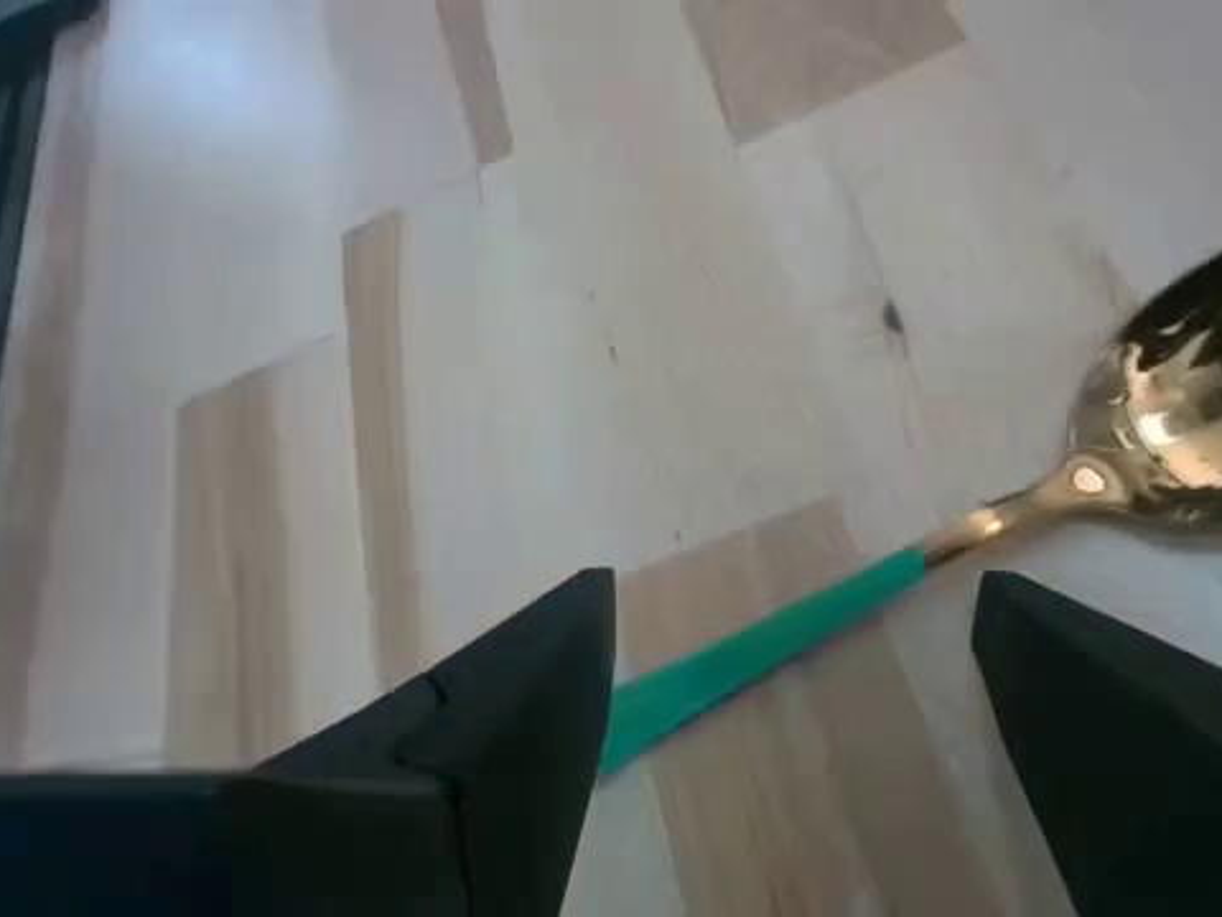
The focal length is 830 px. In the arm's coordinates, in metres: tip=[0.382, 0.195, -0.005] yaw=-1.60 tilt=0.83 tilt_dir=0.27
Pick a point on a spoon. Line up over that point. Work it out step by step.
Spoon: at (1129, 485)
Where the gripper would land: (813, 615)
Offset right in the picture ~ 0.043 m
Offset up in the picture ~ 0.012 m
Picture right, in the arm's axes = (cos(yaw), sin(yaw)) = (cos(-1.60), sin(-1.60)) = (-0.029, -1.000)
Picture up, in the arm's axes = (-sin(yaw), cos(yaw)) = (1.000, -0.029)
Move = offset right * picture right + offset up * picture up = 0.043 * (-0.029, -1.000) + 0.012 * (1.000, -0.029) = (0.011, -0.043) m
Target = tip + move = (0.382, 0.195) + (0.011, -0.043) = (0.393, 0.152) m
Distance to move = sqrt(0.011**2 + (-0.043)**2) = 0.044 m
Already lined up (within 0.02 m)? 0.044 >= 0.02, so no
